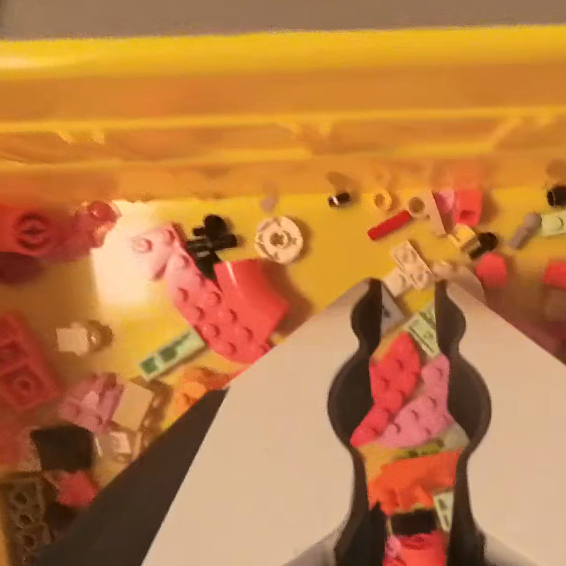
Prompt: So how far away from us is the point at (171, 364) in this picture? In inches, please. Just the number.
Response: 7.9

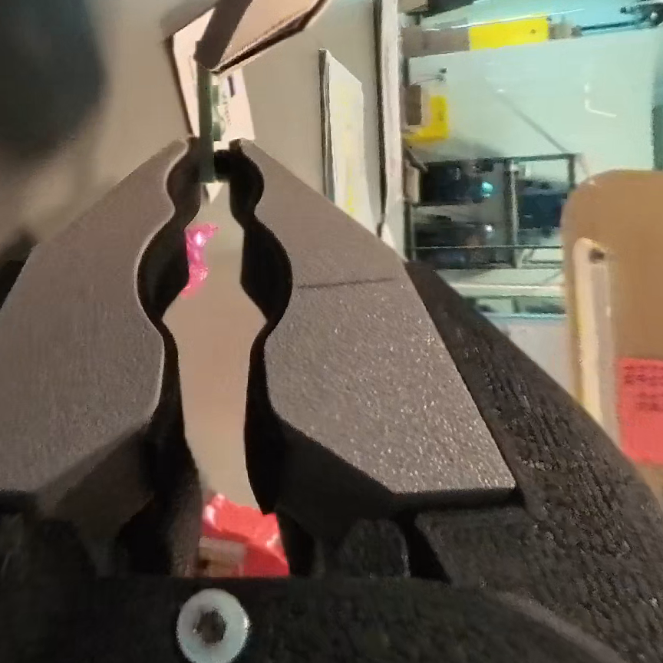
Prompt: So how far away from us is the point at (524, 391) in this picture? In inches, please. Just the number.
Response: 3.3

